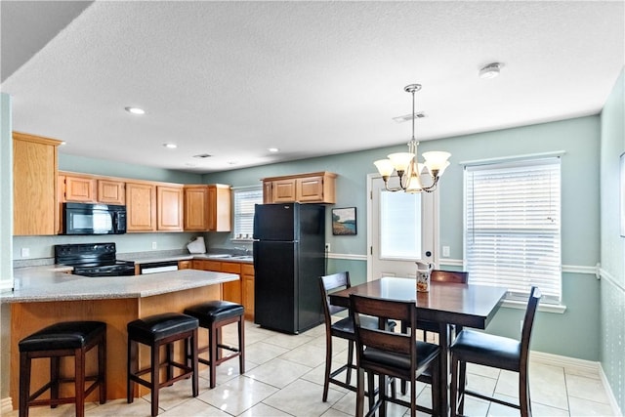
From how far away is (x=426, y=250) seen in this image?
4.05 meters

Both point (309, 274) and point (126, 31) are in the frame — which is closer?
point (126, 31)

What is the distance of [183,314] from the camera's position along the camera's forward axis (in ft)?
9.08

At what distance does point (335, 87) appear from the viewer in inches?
98.7

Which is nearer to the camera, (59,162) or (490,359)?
(490,359)

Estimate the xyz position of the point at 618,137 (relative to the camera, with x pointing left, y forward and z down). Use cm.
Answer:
(-221, 239, -51)

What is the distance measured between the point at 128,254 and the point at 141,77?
3975 mm

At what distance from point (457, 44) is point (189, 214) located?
5112 millimetres

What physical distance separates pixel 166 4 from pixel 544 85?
8.55 feet

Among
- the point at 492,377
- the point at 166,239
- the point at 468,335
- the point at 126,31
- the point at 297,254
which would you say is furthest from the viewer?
the point at 166,239

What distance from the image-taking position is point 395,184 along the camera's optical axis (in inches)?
170

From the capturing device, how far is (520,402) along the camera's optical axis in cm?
198

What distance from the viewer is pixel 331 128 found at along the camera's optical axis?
3572 mm

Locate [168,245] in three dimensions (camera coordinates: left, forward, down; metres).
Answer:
(2.64, 6.06, 0.68)

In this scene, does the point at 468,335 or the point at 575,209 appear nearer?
the point at 468,335

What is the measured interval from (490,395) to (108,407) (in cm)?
304

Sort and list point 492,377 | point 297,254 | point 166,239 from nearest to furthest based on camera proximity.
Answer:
point 492,377 < point 297,254 < point 166,239

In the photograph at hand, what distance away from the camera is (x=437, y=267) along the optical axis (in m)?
3.99

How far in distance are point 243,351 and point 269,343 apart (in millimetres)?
830

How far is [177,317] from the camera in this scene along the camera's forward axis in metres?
2.65

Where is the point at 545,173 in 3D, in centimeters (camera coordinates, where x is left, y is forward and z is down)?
(-238, 338, -36)

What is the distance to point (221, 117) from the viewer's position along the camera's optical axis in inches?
126

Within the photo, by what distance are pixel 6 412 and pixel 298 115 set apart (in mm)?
3268
